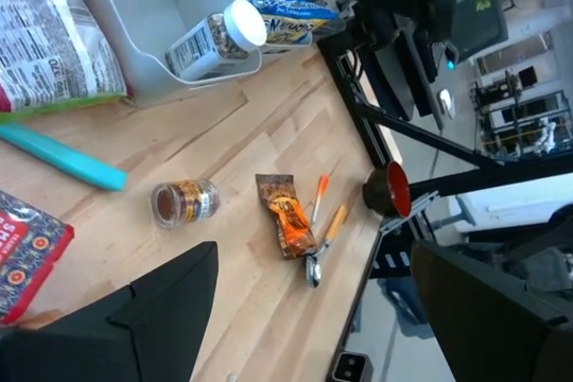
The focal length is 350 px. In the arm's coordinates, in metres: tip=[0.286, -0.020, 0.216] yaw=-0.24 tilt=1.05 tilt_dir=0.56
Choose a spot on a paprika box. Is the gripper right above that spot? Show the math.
Paprika box: at (4, 240)
Going straight down, the gripper lands at: (55, 285)
Gap right in the picture: about -0.044 m
Gap up in the picture: about 0.021 m
Picture right, in the arm's axes = (cos(yaw), sin(yaw)) = (cos(-0.24), sin(-0.24)) = (0.971, -0.238)
Picture up, in the arm's axes = (-sin(yaw), cos(yaw)) = (0.238, 0.971)
Move = gap right * picture right + gap up * picture up = -0.044 * (0.971, -0.238) + 0.021 * (0.238, 0.971) = (-0.038, 0.031) m
Target = tip + move = (0.286, -0.020) + (-0.038, 0.031) = (0.248, 0.011) m
Distance to move = sqrt((-0.038)^2 + 0.031^2) = 0.049 m
Lined up (within 0.02 m)? 0.049 >= 0.02, so no
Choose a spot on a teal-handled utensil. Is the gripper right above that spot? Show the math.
Teal-handled utensil: at (73, 162)
Going straight down, the gripper lands at: (55, 285)
Gap right in the picture: about -0.008 m (measured in the arm's xy plane; from this camera angle, the point appears right of the landing spot)
Gap up in the picture: about 0.092 m
Picture right, in the arm's axes = (cos(yaw), sin(yaw)) = (cos(-0.24), sin(-0.24)) = (0.971, -0.238)
Picture up, in the arm's axes = (-sin(yaw), cos(yaw)) = (0.238, 0.971)
Move = gap right * picture right + gap up * picture up = -0.008 * (0.971, -0.238) + 0.092 * (0.238, 0.971) = (0.014, 0.091) m
Target = tip + move = (0.286, -0.020) + (0.014, 0.091) = (0.300, 0.071) m
Distance to move = sqrt(0.014^2 + 0.091^2) = 0.092 m
Lined up (within 0.02 m)? 0.092 >= 0.02, so no
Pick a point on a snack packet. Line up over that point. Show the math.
Snack packet: at (276, 191)
Going straight down, the gripper lands at: (55, 285)
Gap right in the picture: about 0.243 m
Gap up in the picture: about 0.137 m
Picture right, in the arm's axes = (cos(yaw), sin(yaw)) = (cos(-0.24), sin(-0.24)) = (0.971, -0.238)
Picture up, in the arm's axes = (-sin(yaw), cos(yaw)) = (0.238, 0.971)
Move = gap right * picture right + gap up * picture up = 0.243 * (0.971, -0.238) + 0.137 * (0.238, 0.971) = (0.269, 0.075) m
Target = tip + move = (0.286, -0.020) + (0.269, 0.075) = (0.555, 0.055) m
Distance to move = sqrt(0.269^2 + 0.075^2) = 0.279 m
Lined up to begin with (within 0.02 m)? 0.279 >= 0.02, so no
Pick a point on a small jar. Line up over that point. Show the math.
Small jar: at (220, 42)
Going straight down, the gripper lands at: (55, 285)
Gap right in the picture: about 0.070 m
Gap up in the picture: about 0.220 m
Picture right, in the arm's axes = (cos(yaw), sin(yaw)) = (cos(-0.24), sin(-0.24)) = (0.971, -0.238)
Picture up, in the arm's axes = (-sin(yaw), cos(yaw)) = (0.238, 0.971)
Move = gap right * picture right + gap up * picture up = 0.070 * (0.971, -0.238) + 0.220 * (0.238, 0.971) = (0.120, 0.197) m
Target = tip + move = (0.286, -0.020) + (0.120, 0.197) = (0.406, 0.177) m
Distance to move = sqrt(0.120^2 + 0.197^2) = 0.231 m
Lined up to begin with (within 0.02 m)? 0.231 >= 0.02, so no
